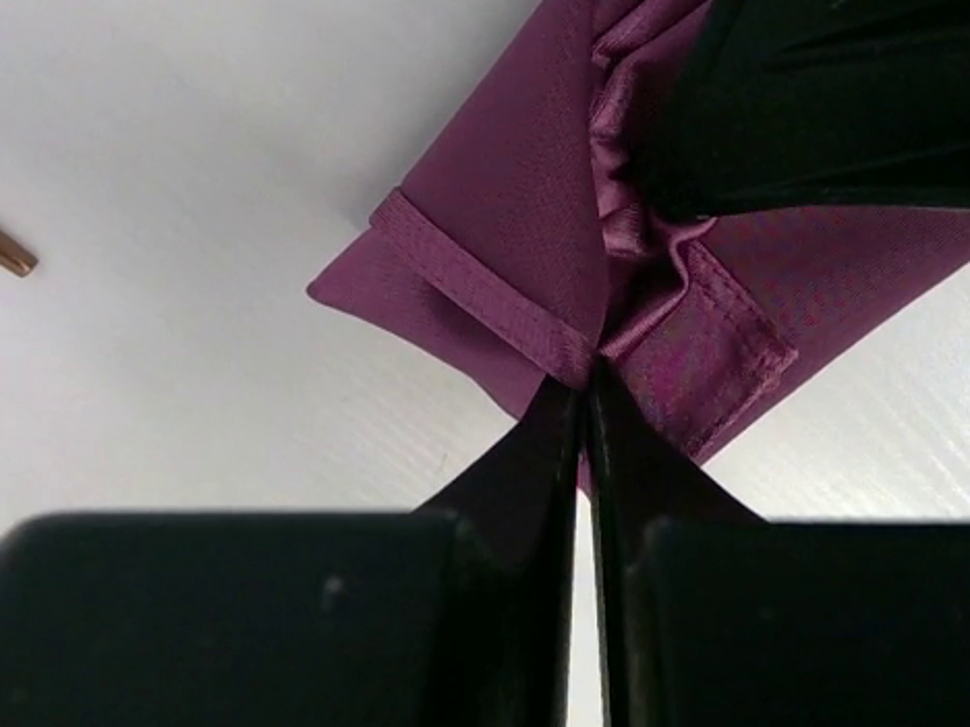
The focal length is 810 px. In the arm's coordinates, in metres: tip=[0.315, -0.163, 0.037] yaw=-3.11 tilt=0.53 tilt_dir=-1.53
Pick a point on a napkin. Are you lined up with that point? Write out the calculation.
Napkin: at (521, 181)
Going straight down, the gripper lands at: (583, 325)
Gap right in the picture: about -0.009 m
Gap up in the picture: about 0.038 m
Picture right, in the arm's axes = (cos(yaw), sin(yaw)) = (cos(-3.11), sin(-3.11)) = (-1.000, -0.032)
Picture up, in the arm's axes = (-sin(yaw), cos(yaw)) = (0.032, -1.000)
Move = gap right * picture right + gap up * picture up = -0.009 * (-1.000, -0.032) + 0.038 * (0.032, -1.000) = (0.010, -0.038) m
Target = tip + move = (0.315, -0.163) + (0.010, -0.038) = (0.325, -0.201) m
Distance to move = sqrt(0.010^2 + (-0.038)^2) = 0.039 m
Lined up (within 0.02 m)? 0.039 >= 0.02, so no
